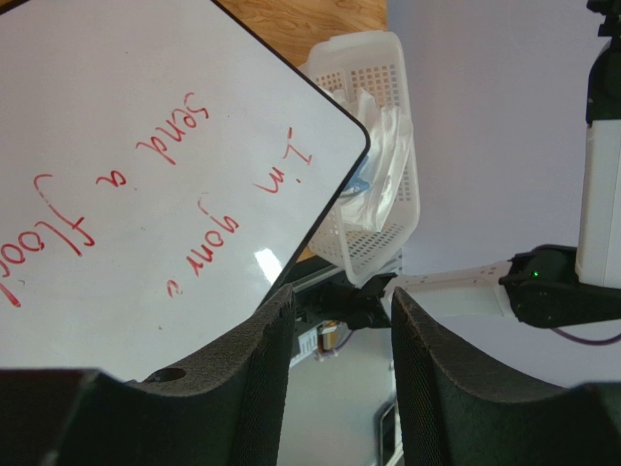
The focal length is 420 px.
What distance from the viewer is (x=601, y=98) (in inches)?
13.50

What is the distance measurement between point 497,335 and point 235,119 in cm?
76.0

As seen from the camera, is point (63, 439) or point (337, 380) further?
point (337, 380)

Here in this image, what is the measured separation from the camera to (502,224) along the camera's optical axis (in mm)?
831

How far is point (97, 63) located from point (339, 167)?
0.23m

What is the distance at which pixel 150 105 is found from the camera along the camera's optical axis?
364 mm

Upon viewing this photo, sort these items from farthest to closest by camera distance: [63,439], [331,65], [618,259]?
[331,65] → [618,259] → [63,439]

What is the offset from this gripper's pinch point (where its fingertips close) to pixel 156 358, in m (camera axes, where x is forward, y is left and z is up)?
(0.154, 0.119, -0.068)

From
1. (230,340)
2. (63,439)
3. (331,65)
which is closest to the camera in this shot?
(63,439)

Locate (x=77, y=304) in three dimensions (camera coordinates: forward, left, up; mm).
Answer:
(295, 157, -48)

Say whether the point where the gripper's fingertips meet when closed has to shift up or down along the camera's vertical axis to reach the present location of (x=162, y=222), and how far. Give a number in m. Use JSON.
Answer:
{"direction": "up", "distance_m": 0.028}

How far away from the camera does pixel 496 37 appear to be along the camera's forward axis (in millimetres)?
768

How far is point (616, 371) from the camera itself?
29.45 inches

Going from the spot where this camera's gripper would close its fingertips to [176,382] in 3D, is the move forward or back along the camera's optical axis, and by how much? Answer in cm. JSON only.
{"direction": "back", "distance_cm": 8.1}

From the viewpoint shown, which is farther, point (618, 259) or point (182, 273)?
point (618, 259)

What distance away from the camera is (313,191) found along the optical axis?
1.313 feet

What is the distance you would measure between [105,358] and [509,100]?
0.79 m

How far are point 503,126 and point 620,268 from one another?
47.1cm

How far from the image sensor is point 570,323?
1.438 feet

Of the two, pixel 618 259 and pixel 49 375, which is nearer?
pixel 49 375

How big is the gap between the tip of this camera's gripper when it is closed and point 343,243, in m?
0.45

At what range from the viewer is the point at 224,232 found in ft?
1.16

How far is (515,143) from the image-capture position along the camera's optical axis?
2.572 feet

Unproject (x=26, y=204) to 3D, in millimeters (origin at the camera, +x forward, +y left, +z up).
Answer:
(303, 195, 20)

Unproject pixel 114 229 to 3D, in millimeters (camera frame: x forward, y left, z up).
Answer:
(320, 143, 3)

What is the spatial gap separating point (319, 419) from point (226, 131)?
0.60 m

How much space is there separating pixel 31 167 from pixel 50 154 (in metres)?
0.02
